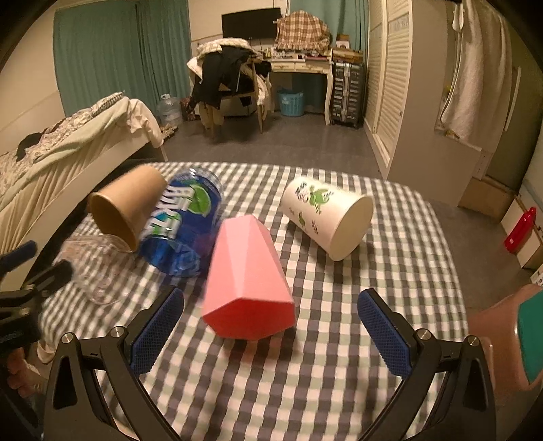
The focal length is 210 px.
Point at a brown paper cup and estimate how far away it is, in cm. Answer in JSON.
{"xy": [121, 209], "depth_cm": 17.8}
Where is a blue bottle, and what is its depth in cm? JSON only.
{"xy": [178, 237], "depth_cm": 16.0}
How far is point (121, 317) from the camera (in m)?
0.162
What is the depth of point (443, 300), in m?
0.161
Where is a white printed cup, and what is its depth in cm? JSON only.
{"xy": [334, 216], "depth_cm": 17.3}
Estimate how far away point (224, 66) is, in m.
1.116
